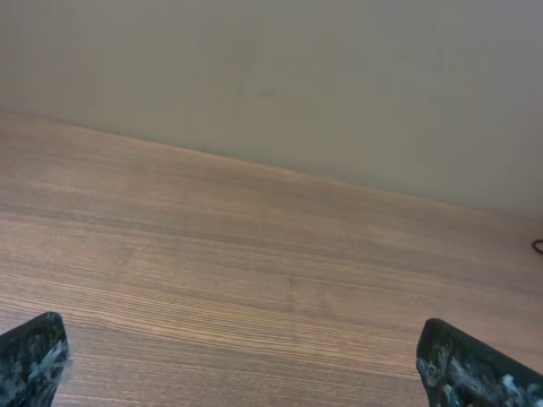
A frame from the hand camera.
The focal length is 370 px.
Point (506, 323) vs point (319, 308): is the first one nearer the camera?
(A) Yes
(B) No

(B)

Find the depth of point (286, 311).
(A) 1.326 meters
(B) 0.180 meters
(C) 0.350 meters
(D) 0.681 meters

(C)

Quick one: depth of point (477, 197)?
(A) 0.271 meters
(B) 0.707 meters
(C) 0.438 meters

(B)

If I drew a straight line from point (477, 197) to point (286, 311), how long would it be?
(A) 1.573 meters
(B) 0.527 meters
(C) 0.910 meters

(B)

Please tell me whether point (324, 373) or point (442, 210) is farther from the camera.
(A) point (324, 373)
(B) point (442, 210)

(B)

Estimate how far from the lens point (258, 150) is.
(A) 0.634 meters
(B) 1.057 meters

(A)

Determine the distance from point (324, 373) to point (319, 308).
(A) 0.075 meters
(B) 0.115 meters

(A)

